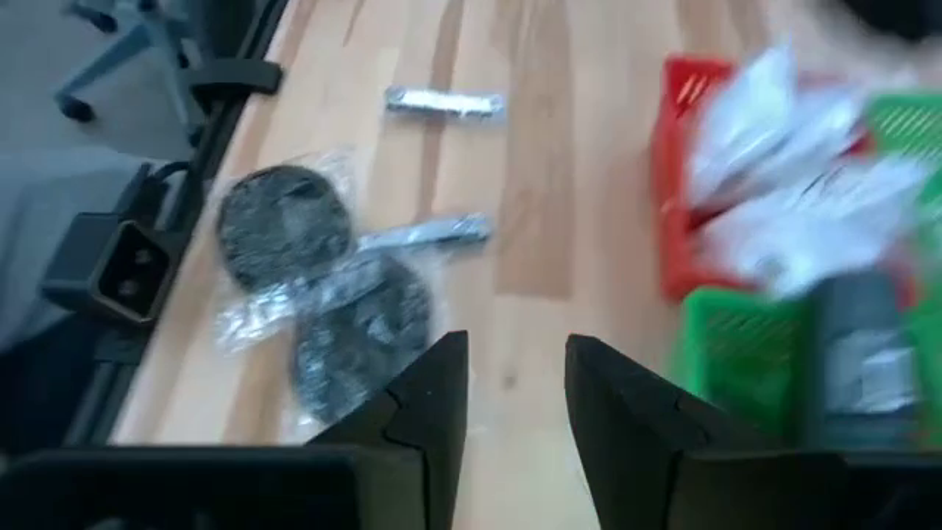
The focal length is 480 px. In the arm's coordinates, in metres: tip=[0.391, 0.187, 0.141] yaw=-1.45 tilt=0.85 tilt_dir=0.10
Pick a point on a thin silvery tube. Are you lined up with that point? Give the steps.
Thin silvery tube: at (420, 233)
Going straight down, the gripper lands at: (481, 443)
Error right in the image ≈ -0.036 m
Error up in the image ≈ 0.116 m
Image right, in the arm's axes = (cos(yaw), sin(yaw)) = (cos(-1.45), sin(-1.45)) = (0.121, -0.993)
Image up, in the arm's axes = (-sin(yaw), cos(yaw)) = (0.993, 0.121)
Move = error right × image right + error up × image up = -0.036 × (0.121, -0.993) + 0.116 × (0.993, 0.121) = (0.111, 0.050) m
New position = tip + move = (0.391, 0.187) + (0.111, 0.050) = (0.502, 0.237) m
Length of the move = √(0.111² + 0.050²) = 0.122 m
Lined up (within 0.02 m)? 0.122 ≥ 0.02, so no
